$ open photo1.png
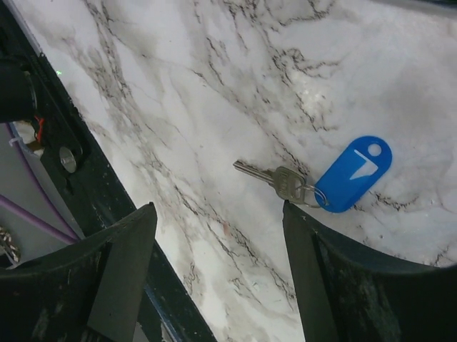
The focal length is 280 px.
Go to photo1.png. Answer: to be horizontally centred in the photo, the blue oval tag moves left.
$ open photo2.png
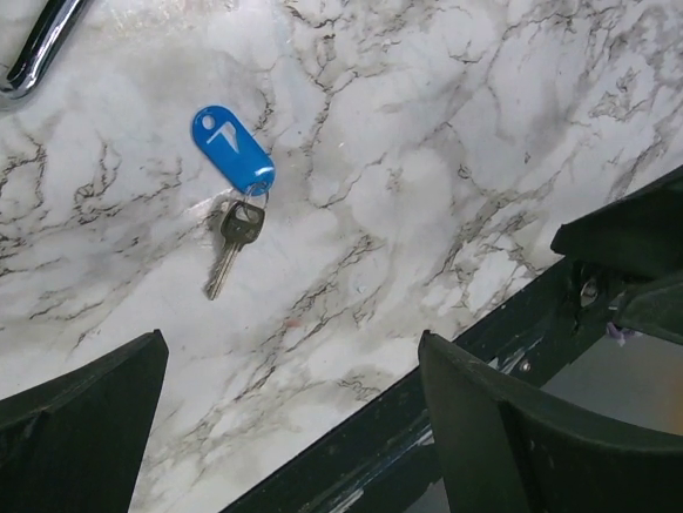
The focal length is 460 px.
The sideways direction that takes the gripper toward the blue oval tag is left.
